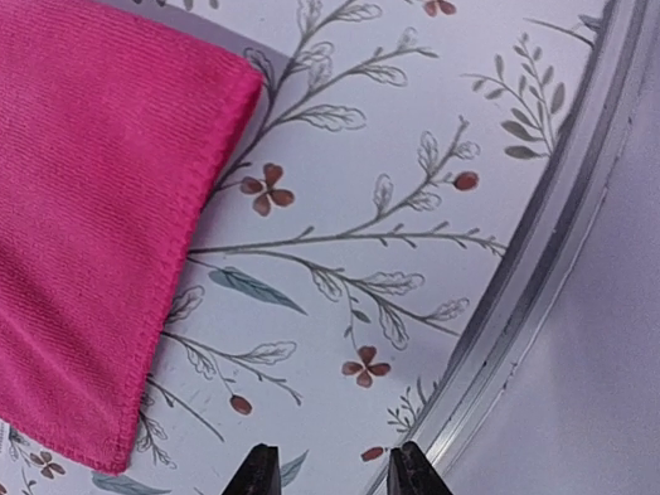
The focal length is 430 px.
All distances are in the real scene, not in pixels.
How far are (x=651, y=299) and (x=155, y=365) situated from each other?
17.1 centimetres

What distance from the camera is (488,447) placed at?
0.17m

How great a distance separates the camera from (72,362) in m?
0.11

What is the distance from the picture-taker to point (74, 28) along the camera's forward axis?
9.3 cm

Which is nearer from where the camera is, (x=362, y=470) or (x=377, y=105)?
(x=377, y=105)

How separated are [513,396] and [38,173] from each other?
201 mm

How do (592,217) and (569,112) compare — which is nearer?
(569,112)

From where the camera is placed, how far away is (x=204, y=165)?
0.10 m

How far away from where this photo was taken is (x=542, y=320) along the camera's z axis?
0.573 ft

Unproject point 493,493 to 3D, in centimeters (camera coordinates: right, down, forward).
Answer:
(7.1, 10.7, 15.8)

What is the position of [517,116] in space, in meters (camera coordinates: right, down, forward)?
(0.057, -0.040, 0.119)

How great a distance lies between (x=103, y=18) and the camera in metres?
0.09

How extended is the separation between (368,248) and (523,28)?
86mm

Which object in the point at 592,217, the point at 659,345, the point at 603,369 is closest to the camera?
the point at 659,345

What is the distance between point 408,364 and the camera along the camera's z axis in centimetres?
13.2

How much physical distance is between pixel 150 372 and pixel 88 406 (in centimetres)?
2.6

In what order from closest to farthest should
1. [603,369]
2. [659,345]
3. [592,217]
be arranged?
[659,345] < [603,369] < [592,217]

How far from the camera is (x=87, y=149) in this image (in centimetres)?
10.4

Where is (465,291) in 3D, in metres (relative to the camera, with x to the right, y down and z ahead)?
(0.042, 0.014, 0.129)

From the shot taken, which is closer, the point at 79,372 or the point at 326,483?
the point at 79,372

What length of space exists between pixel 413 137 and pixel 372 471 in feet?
0.38

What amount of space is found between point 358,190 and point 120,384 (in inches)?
3.71

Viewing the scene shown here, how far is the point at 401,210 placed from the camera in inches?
4.80
